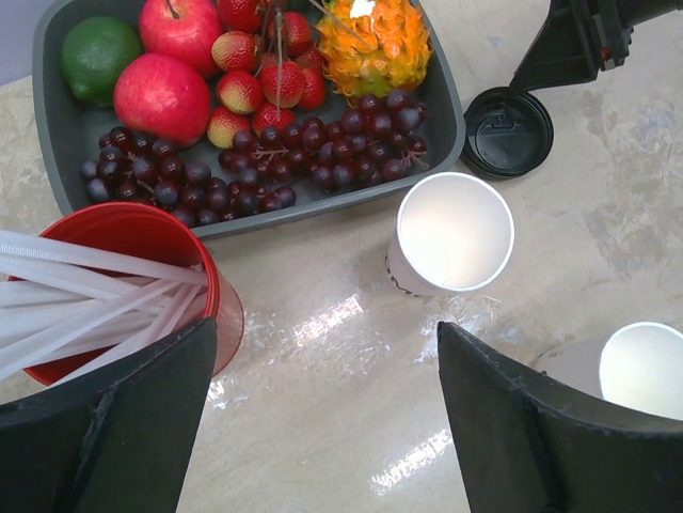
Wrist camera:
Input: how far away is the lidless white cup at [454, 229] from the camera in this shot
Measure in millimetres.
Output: 370 millimetres.
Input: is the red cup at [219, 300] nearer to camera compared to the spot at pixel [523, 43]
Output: Yes.
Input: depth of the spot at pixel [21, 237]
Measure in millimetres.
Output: 208 millimetres.
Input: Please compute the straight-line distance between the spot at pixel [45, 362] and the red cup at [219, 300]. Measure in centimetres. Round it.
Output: 9 centimetres.
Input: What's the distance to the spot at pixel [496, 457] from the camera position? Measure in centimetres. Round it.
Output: 9 centimetres.
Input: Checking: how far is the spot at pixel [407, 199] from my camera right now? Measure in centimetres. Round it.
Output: 30 centimetres.
